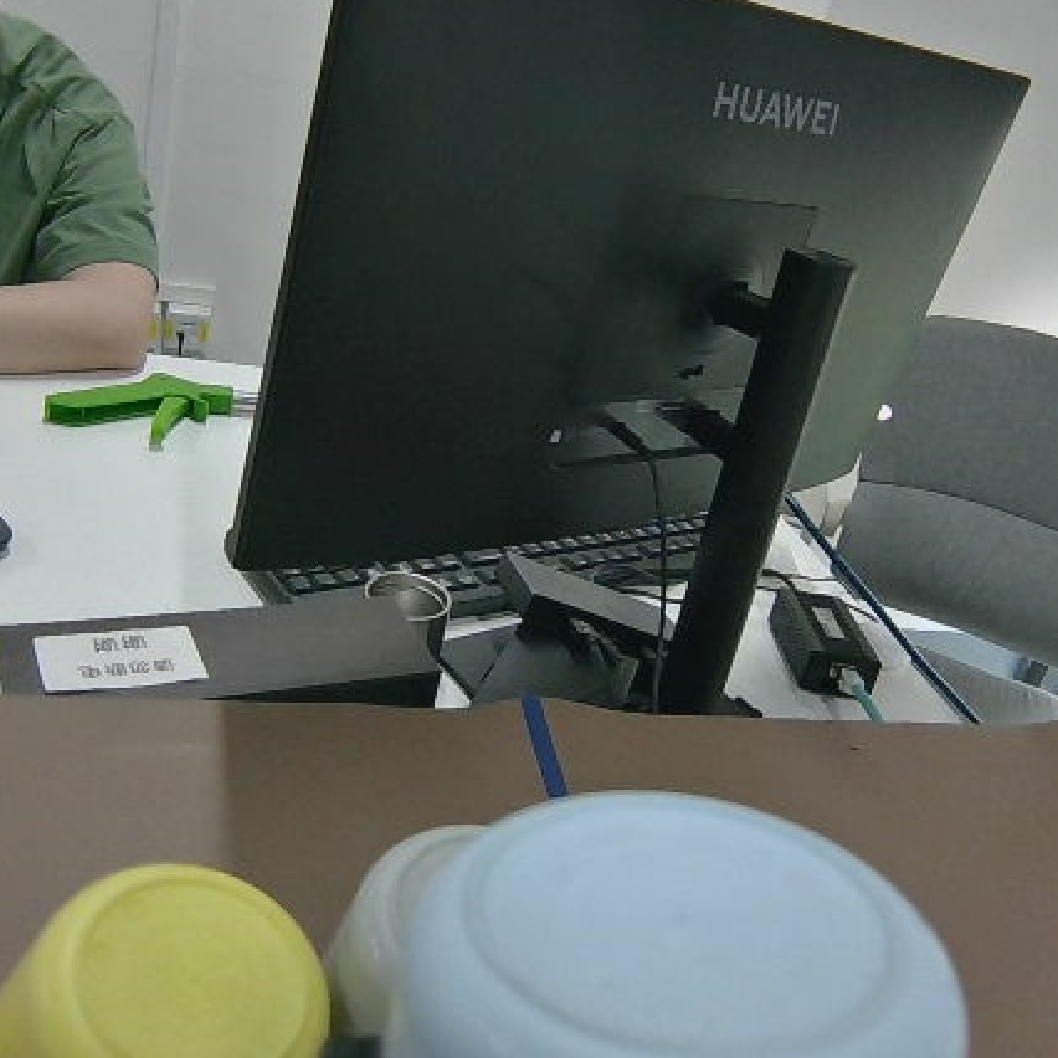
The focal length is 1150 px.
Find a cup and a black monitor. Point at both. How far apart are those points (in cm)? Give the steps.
Cup: at (167, 959), depth ~ 21.4 cm
Black monitor: at (565, 150), depth ~ 54.9 cm
Gap in the image plane ~ 25.5 cm
Depth gap = 54.9 - 21.4 = 33.5 cm
Total distance = sqrt(gap in the image plane**2 + depth gap**2) = sqrt(25.5**2 + 33.5**2) = 42.1 cm
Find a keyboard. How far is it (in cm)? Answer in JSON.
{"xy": [619, 560], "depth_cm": 93.5}
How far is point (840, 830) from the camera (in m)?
0.545
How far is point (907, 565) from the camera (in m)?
1.615
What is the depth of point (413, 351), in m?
0.561
